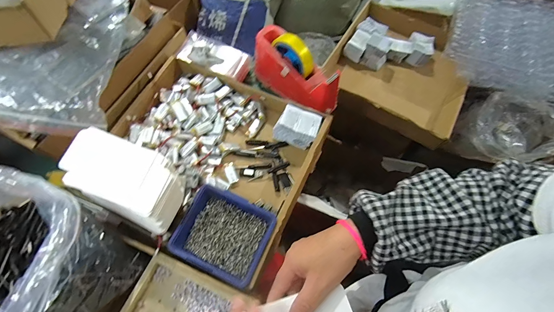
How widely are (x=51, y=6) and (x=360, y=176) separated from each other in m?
0.987

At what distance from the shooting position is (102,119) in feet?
1.492

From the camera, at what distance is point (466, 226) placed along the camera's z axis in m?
0.285

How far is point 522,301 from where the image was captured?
0.578 feet

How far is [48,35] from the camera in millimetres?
402

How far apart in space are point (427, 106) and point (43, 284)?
90.5cm

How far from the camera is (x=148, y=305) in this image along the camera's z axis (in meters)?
0.444

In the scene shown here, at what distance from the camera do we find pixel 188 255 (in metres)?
0.429

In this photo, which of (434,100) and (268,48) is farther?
(434,100)

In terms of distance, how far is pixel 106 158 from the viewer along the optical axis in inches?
16.73

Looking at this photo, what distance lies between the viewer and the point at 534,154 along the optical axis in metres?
0.782

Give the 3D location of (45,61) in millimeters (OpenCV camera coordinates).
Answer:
(-377, -154, 440)

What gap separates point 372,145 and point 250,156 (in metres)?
0.568

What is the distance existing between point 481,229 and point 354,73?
0.644 meters

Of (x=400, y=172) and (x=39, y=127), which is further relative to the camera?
(x=400, y=172)

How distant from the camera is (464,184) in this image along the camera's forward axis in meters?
0.311

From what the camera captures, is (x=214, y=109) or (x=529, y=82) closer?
(x=214, y=109)

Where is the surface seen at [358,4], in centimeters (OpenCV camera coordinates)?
(34.8, -65.4, 125.4)

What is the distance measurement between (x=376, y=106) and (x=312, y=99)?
9.93 inches

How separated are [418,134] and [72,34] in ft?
2.529

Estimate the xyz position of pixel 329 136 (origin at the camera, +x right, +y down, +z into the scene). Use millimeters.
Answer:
(187, -70, 1027)

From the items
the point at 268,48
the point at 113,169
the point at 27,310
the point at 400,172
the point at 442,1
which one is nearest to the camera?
the point at 27,310

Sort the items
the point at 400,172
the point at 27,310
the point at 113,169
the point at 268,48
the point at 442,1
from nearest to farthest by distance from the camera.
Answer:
the point at 27,310, the point at 113,169, the point at 268,48, the point at 400,172, the point at 442,1
